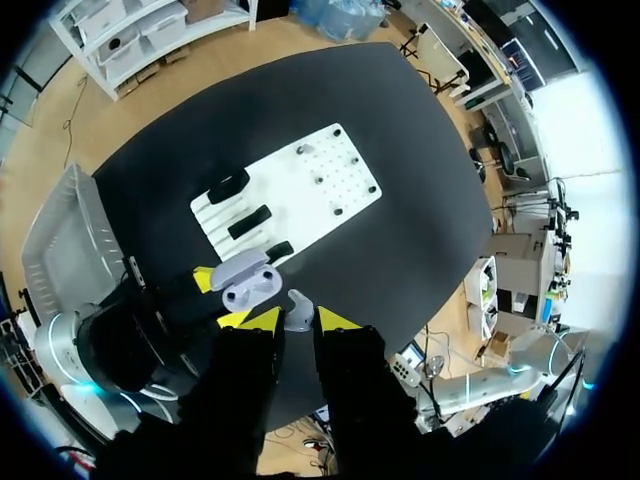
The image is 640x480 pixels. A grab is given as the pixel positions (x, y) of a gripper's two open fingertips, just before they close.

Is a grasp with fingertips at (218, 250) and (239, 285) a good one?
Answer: No

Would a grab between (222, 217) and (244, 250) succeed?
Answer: Yes

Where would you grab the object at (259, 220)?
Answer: [[242, 211], [257, 234]]

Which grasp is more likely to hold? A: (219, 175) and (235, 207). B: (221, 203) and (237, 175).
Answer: A

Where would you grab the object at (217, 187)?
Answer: [[222, 176], [237, 202]]

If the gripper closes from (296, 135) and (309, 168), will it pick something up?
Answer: Yes

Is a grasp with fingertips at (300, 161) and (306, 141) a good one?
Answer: Yes

